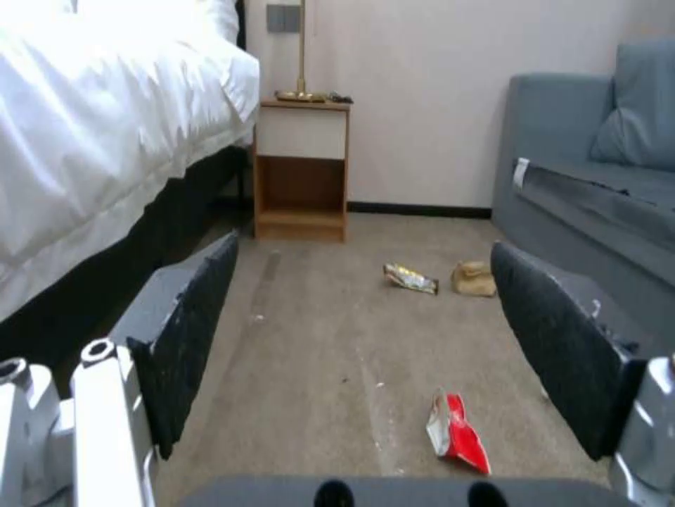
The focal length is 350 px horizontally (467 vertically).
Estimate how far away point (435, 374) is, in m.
0.856
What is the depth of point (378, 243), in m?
1.538
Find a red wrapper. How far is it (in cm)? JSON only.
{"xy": [457, 434], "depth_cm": 65.9}
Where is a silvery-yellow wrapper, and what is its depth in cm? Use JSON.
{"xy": [410, 279], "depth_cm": 121.4}
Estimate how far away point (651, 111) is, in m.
1.397
